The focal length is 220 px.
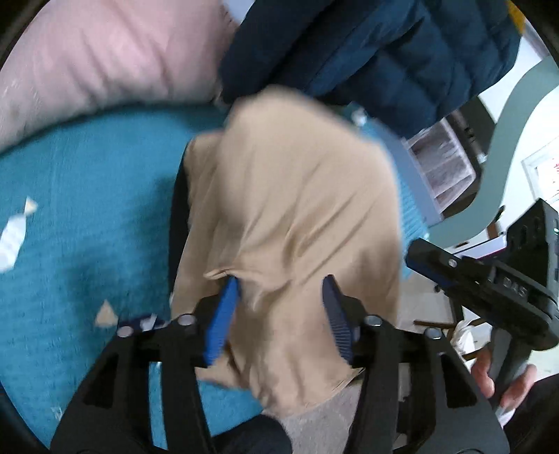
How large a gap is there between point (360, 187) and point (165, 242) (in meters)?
0.238

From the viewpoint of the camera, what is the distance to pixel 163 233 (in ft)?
0.822

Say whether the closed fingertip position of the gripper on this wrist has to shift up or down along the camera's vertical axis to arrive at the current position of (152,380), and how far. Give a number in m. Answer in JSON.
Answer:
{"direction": "down", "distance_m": 0.153}

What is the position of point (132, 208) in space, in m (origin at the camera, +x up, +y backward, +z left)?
(0.024, -0.237, 0.200)

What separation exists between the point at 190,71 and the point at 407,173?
2.317 feet

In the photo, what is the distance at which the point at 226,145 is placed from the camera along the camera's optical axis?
4.63 inches

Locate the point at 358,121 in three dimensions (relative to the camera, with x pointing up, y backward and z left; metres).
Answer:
(0.364, -0.639, -0.270)

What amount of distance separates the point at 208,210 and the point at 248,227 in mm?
35

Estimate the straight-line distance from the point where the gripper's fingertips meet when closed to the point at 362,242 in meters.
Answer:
0.060

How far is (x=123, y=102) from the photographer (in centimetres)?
21.1

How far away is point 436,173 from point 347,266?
78.1cm

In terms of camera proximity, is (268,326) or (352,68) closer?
(268,326)

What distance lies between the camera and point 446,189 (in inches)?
25.63

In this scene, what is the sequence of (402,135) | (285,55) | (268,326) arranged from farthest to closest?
(402,135) > (285,55) > (268,326)

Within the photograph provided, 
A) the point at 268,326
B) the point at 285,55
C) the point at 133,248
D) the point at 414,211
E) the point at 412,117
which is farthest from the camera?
the point at 414,211

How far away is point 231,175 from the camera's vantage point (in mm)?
116

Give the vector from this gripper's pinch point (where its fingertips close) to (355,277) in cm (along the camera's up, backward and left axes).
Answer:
(0.0, -0.5, -5.0)

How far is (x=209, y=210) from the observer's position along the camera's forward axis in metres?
0.129

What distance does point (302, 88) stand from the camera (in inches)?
8.17

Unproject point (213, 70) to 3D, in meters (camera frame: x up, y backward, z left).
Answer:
(0.226, -0.239, 0.098)

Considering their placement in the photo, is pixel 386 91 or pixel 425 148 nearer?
pixel 386 91

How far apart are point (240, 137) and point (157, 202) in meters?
0.204

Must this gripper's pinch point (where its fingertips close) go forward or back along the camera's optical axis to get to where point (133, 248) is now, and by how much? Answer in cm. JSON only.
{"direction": "forward", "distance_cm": 9.4}

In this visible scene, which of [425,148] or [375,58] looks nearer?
[375,58]

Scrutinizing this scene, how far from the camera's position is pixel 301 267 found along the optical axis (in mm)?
122

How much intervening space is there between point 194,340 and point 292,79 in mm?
247

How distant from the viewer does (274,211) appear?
11.9 cm
